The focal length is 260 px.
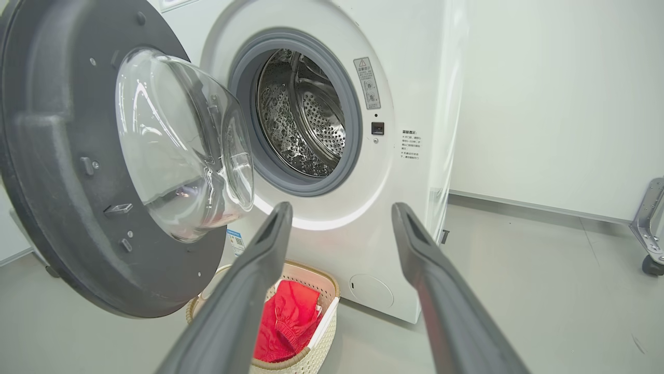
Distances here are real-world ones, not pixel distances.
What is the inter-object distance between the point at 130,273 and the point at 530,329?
2.349 ft

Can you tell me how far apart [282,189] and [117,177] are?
0.335 metres

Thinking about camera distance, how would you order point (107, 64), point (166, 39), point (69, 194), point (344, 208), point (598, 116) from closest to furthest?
1. point (69, 194)
2. point (107, 64)
3. point (166, 39)
4. point (344, 208)
5. point (598, 116)

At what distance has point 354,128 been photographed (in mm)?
423

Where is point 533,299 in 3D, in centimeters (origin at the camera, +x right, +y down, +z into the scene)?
(48.5, 22.2, 59.4)

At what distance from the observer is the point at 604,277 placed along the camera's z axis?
61.9 centimetres

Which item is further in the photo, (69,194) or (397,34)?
(397,34)

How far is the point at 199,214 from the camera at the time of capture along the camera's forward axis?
32.0 centimetres

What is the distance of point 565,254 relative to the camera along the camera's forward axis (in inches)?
27.95

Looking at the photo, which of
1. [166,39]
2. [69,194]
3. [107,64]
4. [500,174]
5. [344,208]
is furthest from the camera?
[500,174]

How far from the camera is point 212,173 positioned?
0.333 meters

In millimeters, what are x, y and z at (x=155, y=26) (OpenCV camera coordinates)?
(-210, -217, 294)

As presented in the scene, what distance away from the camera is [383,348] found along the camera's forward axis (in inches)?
20.84

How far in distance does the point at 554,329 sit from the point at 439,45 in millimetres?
613

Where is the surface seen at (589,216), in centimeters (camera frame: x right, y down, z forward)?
(81.0, 2.7, 76.4)

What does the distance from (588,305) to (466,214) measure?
44.6 centimetres

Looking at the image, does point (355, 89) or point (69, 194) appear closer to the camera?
point (69, 194)

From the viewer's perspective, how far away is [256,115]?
22.34 inches

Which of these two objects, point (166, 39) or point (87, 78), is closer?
point (87, 78)

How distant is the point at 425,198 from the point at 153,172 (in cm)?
36.4

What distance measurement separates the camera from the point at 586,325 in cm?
51.7

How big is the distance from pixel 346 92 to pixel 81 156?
33.6cm

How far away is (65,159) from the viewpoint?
180 millimetres
